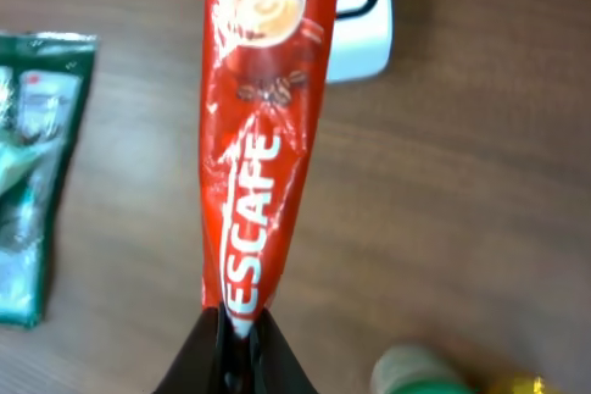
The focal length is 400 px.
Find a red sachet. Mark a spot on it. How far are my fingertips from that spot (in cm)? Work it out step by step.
Where the fingertips would meet: pixel (236, 326), depth ≈ 9.5 cm
Red sachet: pixel (269, 17), depth ≈ 7.9 cm
Forward = object depth - fingertip depth = 7.9 - 9.5 = -1.6 cm
Right of the fingertips ≈ 0.7 cm
Down from the fingertips ≈ -6.8 cm
Straight-line distance = sqrt(forward^2 + right^2 + down^2) = sqrt((-1.6)^2 + 0.7^2 + (-6.8)^2) = 7.0 cm
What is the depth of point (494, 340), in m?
0.291
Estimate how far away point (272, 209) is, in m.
0.082
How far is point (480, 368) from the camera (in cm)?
29.2
